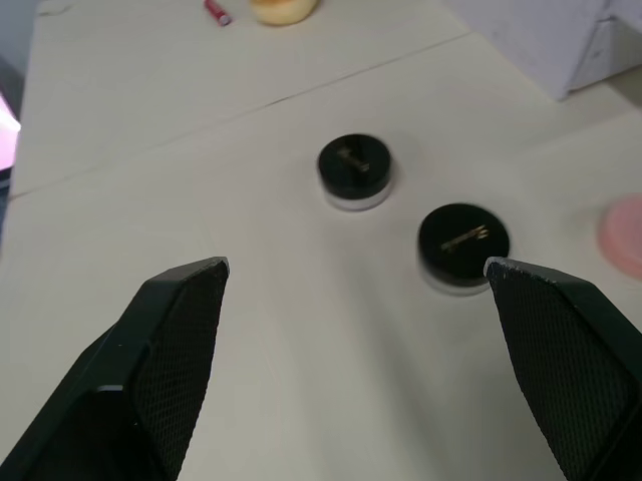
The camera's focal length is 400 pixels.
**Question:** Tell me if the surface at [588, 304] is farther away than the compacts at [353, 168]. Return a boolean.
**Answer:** false

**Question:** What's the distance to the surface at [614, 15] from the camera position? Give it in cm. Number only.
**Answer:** 25.5

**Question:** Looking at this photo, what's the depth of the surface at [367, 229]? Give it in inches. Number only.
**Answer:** 10.7

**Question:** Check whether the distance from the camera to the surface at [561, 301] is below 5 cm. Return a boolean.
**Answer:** false

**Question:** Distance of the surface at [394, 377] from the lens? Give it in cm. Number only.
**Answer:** 21.5

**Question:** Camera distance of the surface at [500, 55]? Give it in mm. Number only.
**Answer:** 349

